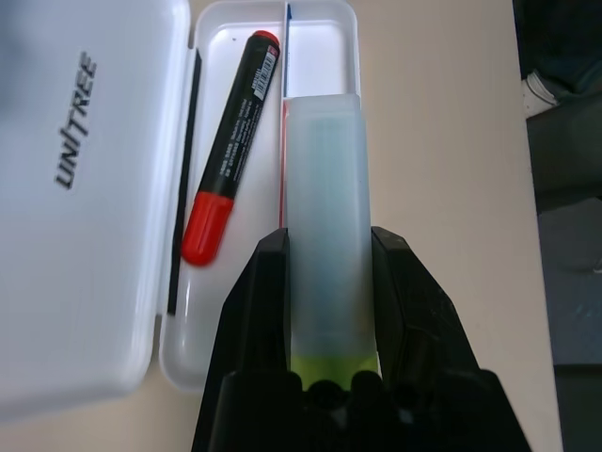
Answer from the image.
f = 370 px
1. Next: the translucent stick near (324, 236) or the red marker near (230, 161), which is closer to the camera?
translucent stick
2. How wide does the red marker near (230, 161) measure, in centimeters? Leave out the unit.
1.7
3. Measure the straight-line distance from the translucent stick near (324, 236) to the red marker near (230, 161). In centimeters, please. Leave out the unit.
7.9
